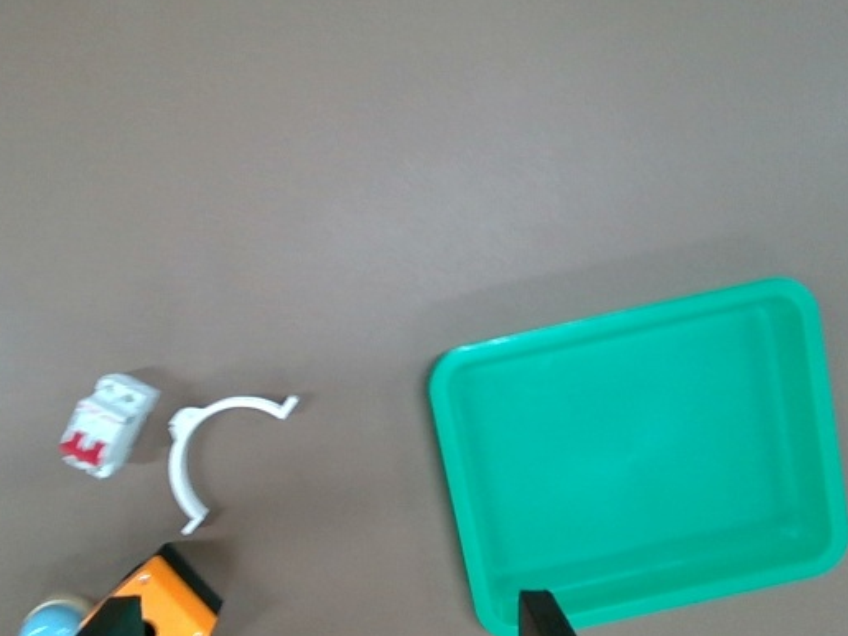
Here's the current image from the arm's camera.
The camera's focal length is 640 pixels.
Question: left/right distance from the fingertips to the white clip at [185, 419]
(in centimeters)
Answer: Left 14.7 cm

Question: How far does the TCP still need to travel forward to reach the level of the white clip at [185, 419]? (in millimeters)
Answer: 382 mm

